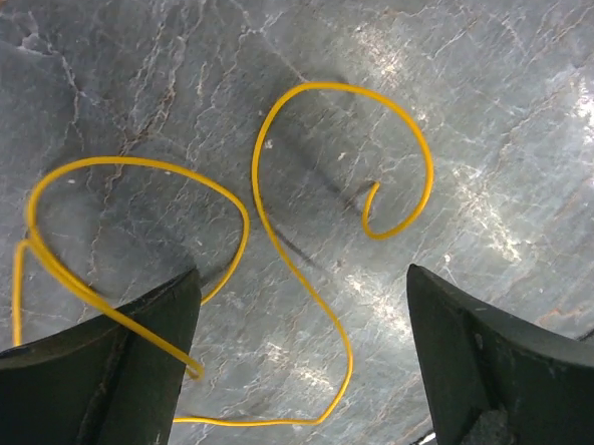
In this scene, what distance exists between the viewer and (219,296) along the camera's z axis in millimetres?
159

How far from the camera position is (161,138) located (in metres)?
0.122

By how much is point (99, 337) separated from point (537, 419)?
8.3cm

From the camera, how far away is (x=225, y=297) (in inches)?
6.28

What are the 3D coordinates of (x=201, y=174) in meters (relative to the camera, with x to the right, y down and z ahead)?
(-0.032, -0.016, 0.131)

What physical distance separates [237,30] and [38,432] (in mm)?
103

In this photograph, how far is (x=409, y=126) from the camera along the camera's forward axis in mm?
136

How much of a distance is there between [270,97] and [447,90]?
0.197ft

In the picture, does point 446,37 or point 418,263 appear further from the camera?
point 418,263

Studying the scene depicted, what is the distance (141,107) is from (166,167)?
19 millimetres

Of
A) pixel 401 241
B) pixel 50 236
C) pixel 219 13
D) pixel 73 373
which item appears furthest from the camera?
pixel 401 241

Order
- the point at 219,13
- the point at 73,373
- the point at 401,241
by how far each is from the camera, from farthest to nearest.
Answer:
the point at 401,241 → the point at 219,13 → the point at 73,373

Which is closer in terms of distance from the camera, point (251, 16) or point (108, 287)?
point (251, 16)

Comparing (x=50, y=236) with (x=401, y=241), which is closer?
(x=50, y=236)

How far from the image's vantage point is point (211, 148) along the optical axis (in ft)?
0.417

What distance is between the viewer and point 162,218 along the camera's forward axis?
136 mm

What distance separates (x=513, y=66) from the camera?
0.132 metres

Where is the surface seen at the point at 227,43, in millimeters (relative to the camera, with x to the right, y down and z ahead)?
(-20, -51, 112)

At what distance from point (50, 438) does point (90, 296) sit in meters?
0.082

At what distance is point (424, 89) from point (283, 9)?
2.08 inches

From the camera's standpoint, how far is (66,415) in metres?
0.069

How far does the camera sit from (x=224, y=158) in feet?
0.425

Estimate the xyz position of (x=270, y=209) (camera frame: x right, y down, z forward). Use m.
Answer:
(-0.010, -0.004, 0.143)
